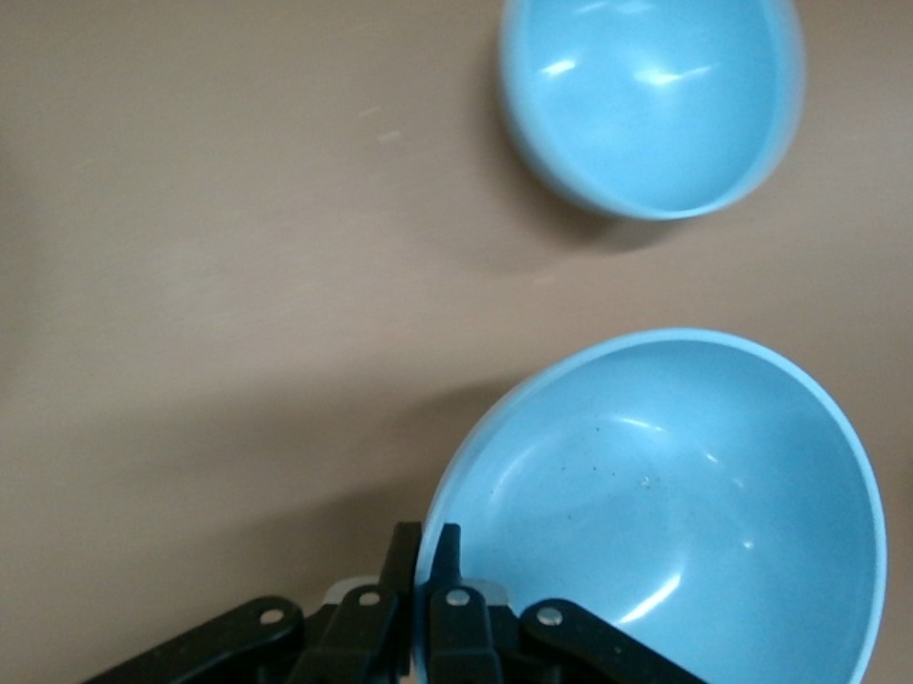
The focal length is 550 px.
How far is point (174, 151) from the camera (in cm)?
23.9
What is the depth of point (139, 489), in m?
0.24
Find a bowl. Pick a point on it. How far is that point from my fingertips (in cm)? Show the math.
Where the fingertips would meet: pixel (426, 557), depth: about 16.4 cm
Bowl: pixel (674, 483), depth: about 17.6 cm
Ahead = object depth - fingertip depth = 17.6 - 16.4 = 1.2 cm
Right of the fingertips: about 7.8 cm
Down from the fingertips: about -1.9 cm
Straight-line distance = sqrt(ahead^2 + right^2 + down^2) = sqrt(1.2^2 + 7.8^2 + (-1.9)^2) = 8.1 cm
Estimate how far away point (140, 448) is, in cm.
23.7
